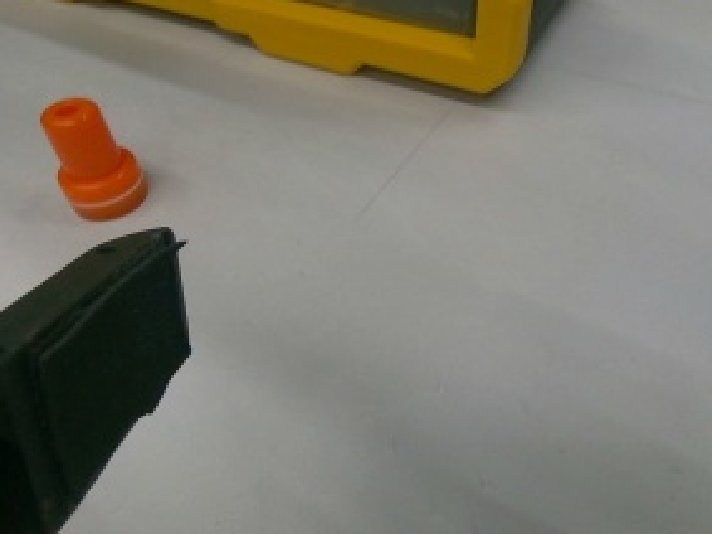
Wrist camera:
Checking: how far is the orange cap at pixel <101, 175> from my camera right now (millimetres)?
~184 mm
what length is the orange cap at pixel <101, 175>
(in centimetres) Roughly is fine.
~4 cm
